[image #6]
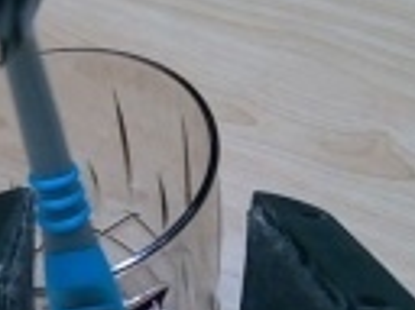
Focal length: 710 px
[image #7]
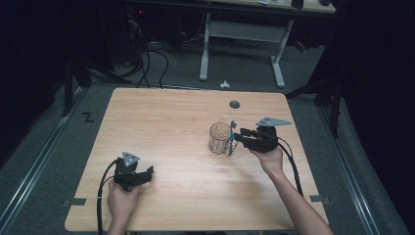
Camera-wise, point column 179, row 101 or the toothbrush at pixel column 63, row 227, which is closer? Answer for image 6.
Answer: the toothbrush at pixel column 63, row 227
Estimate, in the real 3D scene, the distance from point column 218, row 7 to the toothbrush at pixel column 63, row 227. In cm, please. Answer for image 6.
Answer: ~28.7 cm
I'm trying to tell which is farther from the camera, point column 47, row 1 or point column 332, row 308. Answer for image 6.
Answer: point column 47, row 1
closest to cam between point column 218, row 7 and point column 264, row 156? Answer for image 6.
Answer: point column 264, row 156
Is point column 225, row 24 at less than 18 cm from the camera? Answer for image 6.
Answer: no
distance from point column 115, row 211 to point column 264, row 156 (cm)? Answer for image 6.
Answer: ~9.8 cm
